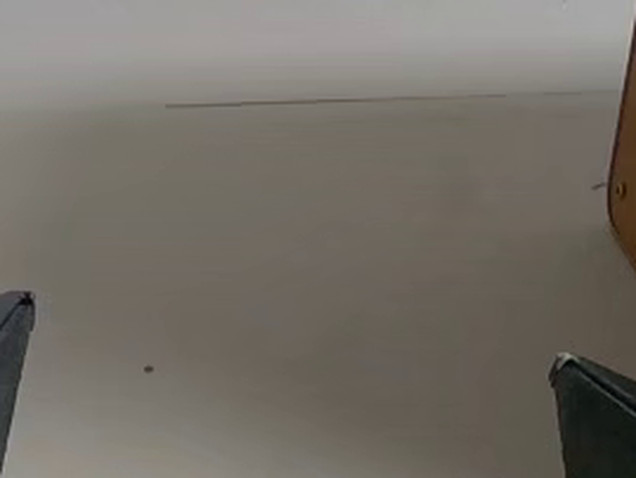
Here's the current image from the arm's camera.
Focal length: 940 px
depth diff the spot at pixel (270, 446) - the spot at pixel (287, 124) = -14.2 cm.
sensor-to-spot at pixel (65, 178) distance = 32.5 cm.
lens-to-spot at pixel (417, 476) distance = 20.2 cm.
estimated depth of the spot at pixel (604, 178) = 31.3 cm.
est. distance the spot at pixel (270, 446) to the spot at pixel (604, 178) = 15.9 cm.
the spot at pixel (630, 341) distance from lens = 24.1 cm.
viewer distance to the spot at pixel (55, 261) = 28.1 cm.
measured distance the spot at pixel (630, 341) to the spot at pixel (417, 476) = 7.3 cm.
